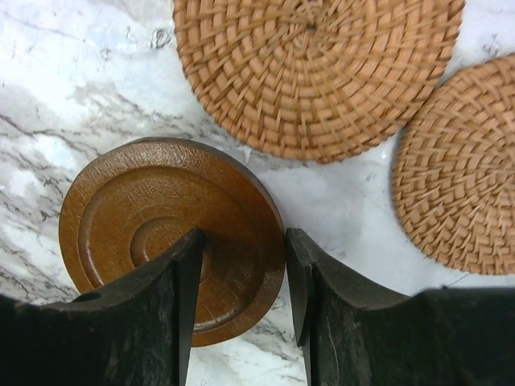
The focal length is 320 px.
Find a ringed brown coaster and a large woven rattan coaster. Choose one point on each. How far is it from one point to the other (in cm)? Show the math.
Ringed brown coaster: at (154, 189), depth ≈ 13.9 cm
Large woven rattan coaster: at (455, 164), depth ≈ 13.3 cm
Offset in the image plane ≈ 12.9 cm
Depth offset = 13.9 − 13.3 = 0.6 cm
Straight-line distance = √(offset in the image plane² + depth offset²) = √(12.9² + 0.6²) = 12.9 cm
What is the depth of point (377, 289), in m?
0.077
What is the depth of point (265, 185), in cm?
14.6
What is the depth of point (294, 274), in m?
0.112
